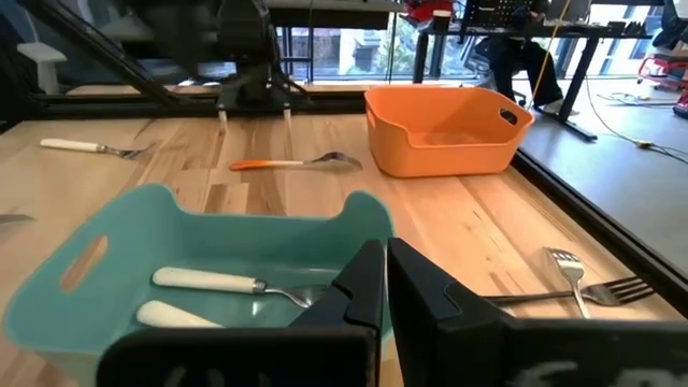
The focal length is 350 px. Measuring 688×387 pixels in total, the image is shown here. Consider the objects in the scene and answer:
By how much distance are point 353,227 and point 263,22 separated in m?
0.397

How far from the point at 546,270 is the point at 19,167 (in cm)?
61.9

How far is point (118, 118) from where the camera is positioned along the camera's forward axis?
57.1 centimetres

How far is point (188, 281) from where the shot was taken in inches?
10.98

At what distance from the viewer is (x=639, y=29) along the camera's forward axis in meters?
2.412

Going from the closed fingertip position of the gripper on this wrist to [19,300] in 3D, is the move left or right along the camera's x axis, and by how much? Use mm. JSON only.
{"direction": "left", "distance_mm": 183}

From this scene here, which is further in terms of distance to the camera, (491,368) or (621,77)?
(621,77)

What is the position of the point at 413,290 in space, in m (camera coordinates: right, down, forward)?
(0.013, 0.020, 0.071)

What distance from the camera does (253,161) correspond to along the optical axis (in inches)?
18.29

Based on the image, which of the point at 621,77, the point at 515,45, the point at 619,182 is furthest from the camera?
the point at 621,77

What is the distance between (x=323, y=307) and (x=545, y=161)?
2.781 metres

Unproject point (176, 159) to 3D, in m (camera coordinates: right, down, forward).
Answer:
(-0.234, -0.047, 0.469)

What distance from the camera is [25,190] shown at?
0.390 meters

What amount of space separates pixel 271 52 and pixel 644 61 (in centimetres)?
469.1

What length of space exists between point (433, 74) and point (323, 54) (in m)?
1.120

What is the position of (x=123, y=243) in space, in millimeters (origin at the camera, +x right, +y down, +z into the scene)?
(-168, 36, 255)

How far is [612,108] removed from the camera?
3427 mm

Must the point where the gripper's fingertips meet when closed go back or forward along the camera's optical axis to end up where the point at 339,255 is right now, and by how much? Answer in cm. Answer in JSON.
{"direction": "forward", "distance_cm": 19.0}

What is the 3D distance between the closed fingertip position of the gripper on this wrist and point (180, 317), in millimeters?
210

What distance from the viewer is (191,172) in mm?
442

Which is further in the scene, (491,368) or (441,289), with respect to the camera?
(441,289)

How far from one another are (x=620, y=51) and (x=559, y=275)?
4.510 m

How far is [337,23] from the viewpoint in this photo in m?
0.904

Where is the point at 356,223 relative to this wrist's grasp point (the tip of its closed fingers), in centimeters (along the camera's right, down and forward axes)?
(-0.5, 0.5, 17.2)

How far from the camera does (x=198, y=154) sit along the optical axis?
48.3cm

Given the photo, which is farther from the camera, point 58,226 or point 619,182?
point 619,182

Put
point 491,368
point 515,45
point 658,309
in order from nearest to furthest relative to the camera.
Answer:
point 491,368, point 658,309, point 515,45
